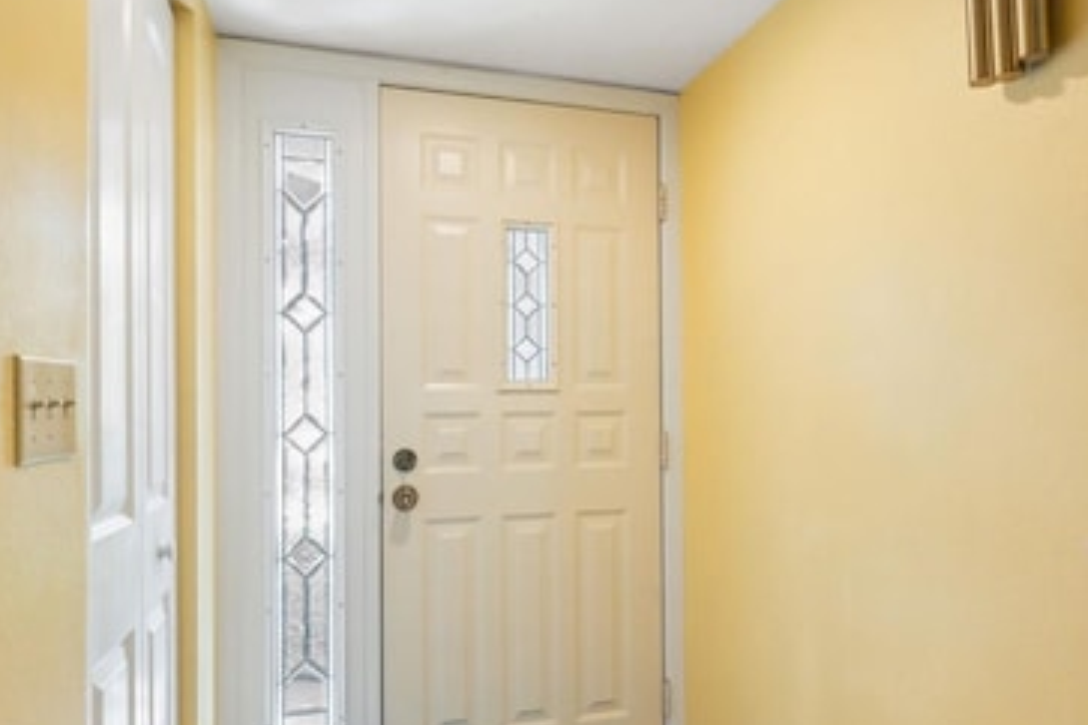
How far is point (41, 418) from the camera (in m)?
0.89
